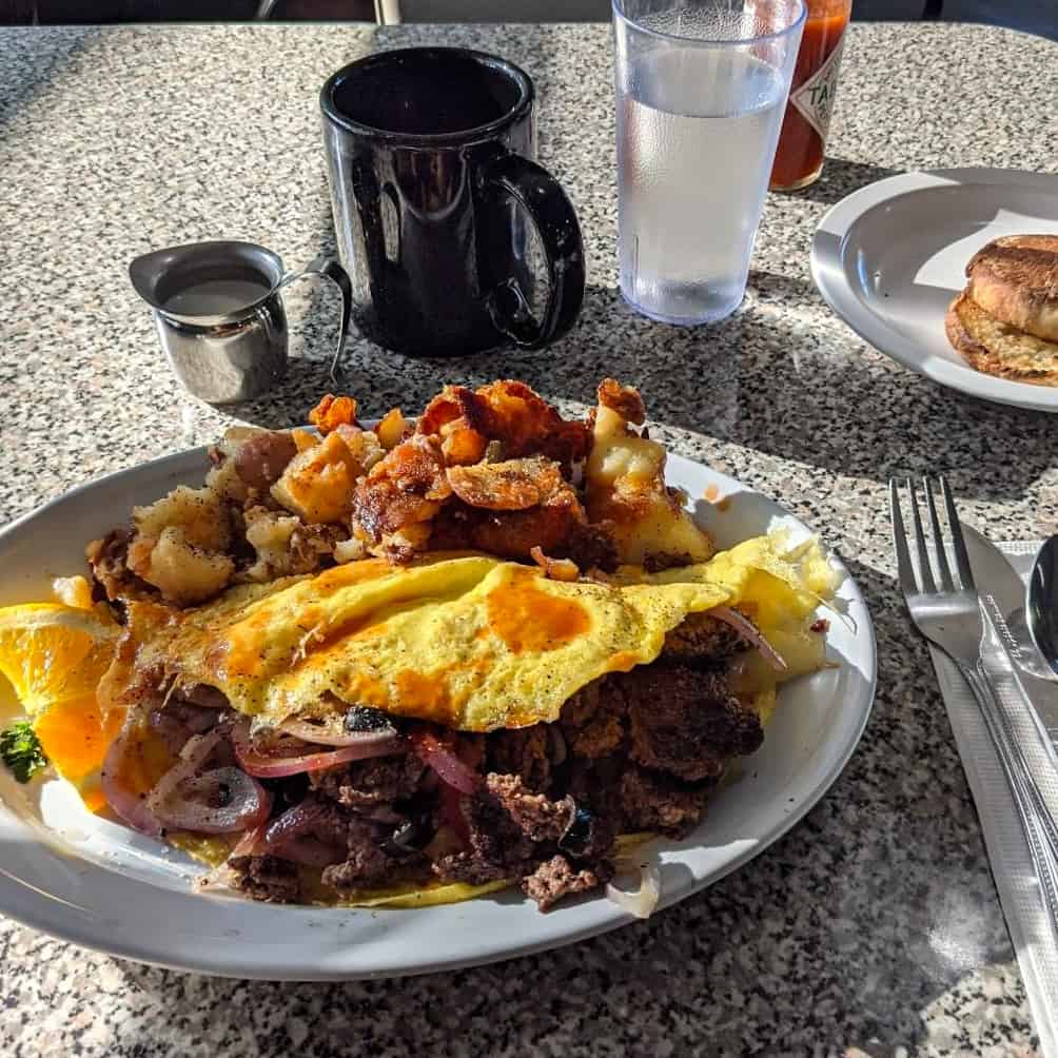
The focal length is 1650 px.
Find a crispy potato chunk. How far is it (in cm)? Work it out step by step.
Pixel: (635, 489)
Edges: (600, 387), (670, 563)
Apparent span = sqrt((670 - 600)^2 + (563 - 387)^2) = 189 px
Physical span ≈ 6.1 cm
Distance = focal length * physical span / apparent span = 1650 * 6.1 / 189 = 53.3 cm
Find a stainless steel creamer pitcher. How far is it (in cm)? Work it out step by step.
Pixel: (227, 313)
Edges: (136, 290), (345, 340)
Apparent span = sqrt((345 - 136)^2 + (340 - 290)^2) = 215 px
Physical span ≈ 8.3 cm
Distance = focal length * physical span / apparent span = 1650 * 8.3 / 215 = 63.7 cm
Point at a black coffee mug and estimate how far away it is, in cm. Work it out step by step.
Pixel: (447, 204)
Edges: (387, 52), (502, 344)
Apparent span = sqrt((502 - 387)^2 + (344 - 52)^2) = 314 px
Physical span ≈ 12.0 cm
Distance = focal length * physical span / apparent span = 1650 * 12.0 / 314 = 63.1 cm
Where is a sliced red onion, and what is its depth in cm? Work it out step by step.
Pixel: (297, 756)
Edges: (236, 753), (404, 749)
Apparent span = sqrt((404 - 236)^2 + (753 - 749)^2) = 168 px
Physical span ≈ 4.7 cm
Distance = focal length * physical span / apparent span = 1650 * 4.7 / 168 = 46.2 cm
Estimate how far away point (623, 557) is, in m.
0.530
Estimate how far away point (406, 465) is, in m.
0.517
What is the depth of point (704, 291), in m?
0.692
